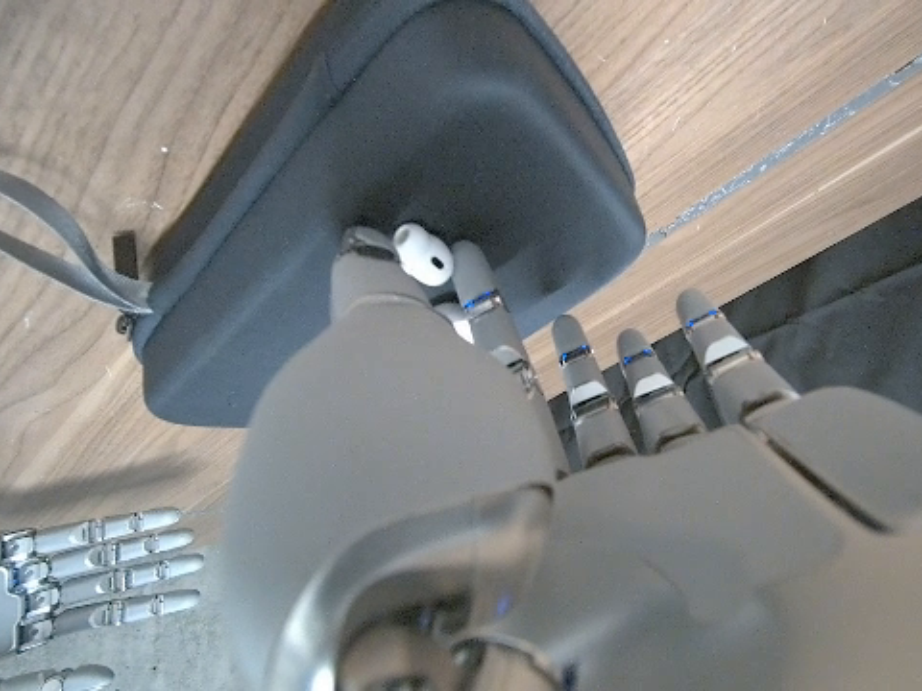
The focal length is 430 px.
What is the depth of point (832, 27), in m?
0.232
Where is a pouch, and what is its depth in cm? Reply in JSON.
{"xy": [440, 133], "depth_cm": 12.0}
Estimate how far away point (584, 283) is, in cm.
21.9
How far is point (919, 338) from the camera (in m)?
0.468
